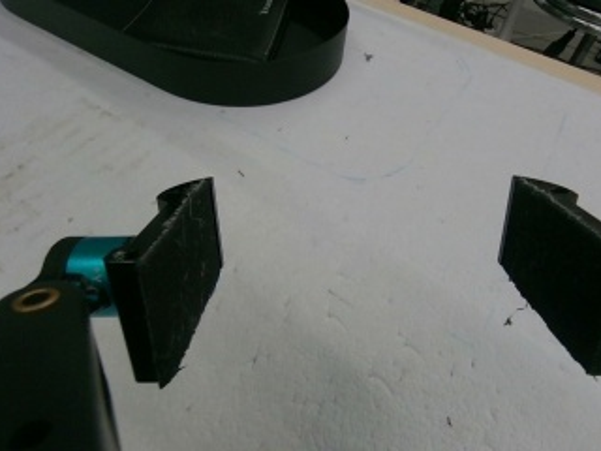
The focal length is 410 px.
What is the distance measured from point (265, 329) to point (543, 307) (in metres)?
0.10

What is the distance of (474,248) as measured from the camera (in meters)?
0.20

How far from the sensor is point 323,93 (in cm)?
27.1

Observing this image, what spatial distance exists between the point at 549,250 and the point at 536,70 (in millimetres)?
285

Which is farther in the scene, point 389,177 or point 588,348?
point 389,177

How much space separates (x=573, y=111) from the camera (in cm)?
27.5

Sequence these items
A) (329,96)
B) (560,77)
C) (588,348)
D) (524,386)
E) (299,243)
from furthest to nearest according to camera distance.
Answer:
(560,77) → (329,96) → (299,243) → (524,386) → (588,348)

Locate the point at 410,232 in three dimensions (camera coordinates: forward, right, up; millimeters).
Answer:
(200, 55, -3)

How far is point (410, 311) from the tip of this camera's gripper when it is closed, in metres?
0.07

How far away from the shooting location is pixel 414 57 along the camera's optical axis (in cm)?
30.8

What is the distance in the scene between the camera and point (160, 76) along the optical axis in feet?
0.83

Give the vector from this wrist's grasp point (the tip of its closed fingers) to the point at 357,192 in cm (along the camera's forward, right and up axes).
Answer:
(10.4, 1.4, 2.4)

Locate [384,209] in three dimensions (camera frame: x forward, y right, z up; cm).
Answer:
(20.8, 4.3, 0.8)

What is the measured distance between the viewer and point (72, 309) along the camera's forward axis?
0.07 meters

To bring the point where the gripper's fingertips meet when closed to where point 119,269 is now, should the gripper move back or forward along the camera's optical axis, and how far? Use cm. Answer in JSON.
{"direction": "back", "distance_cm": 3.8}

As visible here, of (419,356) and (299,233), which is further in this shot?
(299,233)

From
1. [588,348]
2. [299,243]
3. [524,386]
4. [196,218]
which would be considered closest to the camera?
[588,348]

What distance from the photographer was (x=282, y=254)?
0.19 metres

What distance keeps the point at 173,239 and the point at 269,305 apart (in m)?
0.09

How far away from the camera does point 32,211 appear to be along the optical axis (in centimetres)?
19.7

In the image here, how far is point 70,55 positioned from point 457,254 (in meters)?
0.28

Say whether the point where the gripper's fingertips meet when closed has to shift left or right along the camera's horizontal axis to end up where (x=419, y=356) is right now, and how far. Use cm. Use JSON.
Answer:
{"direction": "right", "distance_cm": 3.1}

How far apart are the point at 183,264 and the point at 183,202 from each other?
1.4 centimetres

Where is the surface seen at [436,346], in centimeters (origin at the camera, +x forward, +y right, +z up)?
(16.3, 5.6, -5.0)

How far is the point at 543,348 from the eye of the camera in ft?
0.54

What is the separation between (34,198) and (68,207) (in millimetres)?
18

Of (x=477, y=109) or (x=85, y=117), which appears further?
(x=477, y=109)
